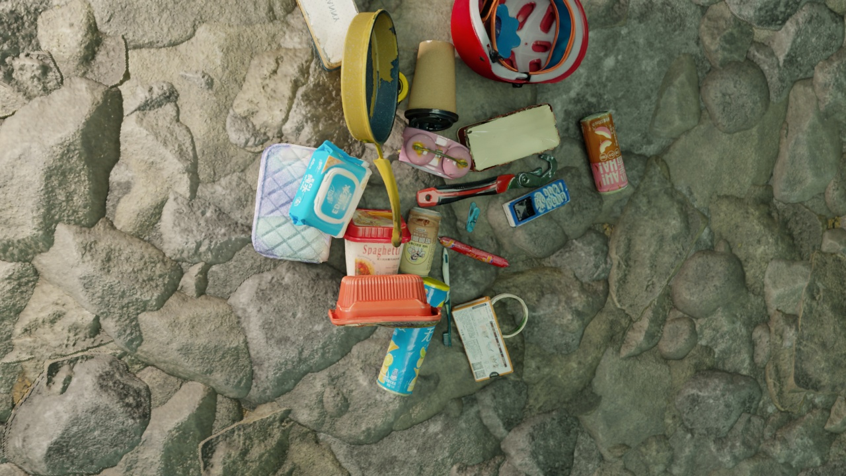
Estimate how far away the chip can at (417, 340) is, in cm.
109.6
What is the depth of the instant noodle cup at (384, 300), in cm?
95.4
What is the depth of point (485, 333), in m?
1.128
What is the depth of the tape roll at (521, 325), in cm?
116.1
